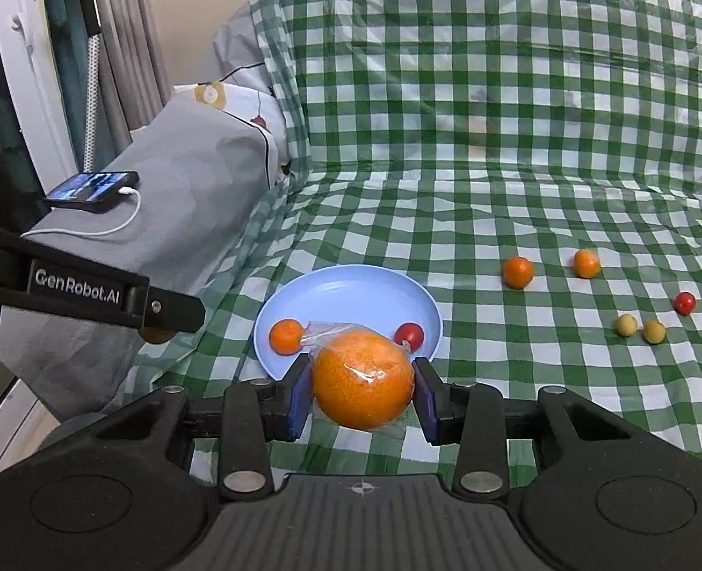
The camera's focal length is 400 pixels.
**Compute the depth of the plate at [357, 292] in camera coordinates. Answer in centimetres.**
around 47.4 centimeters

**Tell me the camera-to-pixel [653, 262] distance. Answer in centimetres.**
around 45.2 centimeters

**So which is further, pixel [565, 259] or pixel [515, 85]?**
pixel [515, 85]

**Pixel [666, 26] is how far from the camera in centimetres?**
around 44.7 centimeters

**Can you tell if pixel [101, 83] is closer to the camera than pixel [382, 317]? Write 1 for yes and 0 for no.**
0

